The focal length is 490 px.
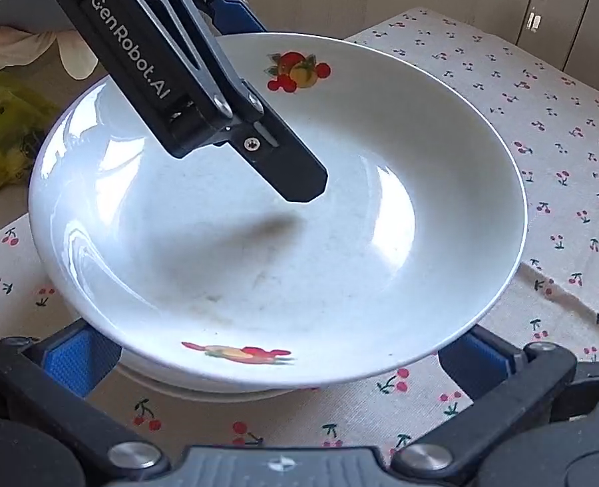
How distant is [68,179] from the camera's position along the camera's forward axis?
0.140 m

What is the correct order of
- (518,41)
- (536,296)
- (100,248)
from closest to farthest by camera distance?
(100,248), (536,296), (518,41)

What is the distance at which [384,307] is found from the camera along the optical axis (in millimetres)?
147

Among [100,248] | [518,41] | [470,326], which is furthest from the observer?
[518,41]

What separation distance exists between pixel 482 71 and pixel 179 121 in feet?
1.314

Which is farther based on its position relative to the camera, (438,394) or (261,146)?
(438,394)

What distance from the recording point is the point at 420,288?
150 millimetres

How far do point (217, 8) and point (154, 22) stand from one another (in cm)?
11.7

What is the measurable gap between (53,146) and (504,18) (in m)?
0.749

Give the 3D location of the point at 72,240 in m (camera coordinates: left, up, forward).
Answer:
(0.064, 0.000, 0.130)

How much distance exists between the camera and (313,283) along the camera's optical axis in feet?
0.506

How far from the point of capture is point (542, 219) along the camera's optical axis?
12.49 inches

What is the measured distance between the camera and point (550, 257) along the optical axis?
0.967 feet

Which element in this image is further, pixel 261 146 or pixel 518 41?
pixel 518 41

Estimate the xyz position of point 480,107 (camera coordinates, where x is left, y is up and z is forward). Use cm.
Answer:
(-15.7, 11.4, 39.7)

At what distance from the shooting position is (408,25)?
490 mm

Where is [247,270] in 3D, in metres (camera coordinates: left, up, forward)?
(0.016, -0.009, 0.154)

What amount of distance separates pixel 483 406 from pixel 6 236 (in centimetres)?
30.1

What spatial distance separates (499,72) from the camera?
0.440 metres

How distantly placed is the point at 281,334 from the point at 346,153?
86mm

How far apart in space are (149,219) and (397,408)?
0.148 meters

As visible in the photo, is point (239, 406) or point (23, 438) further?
point (239, 406)

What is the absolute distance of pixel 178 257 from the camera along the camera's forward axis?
15.2cm
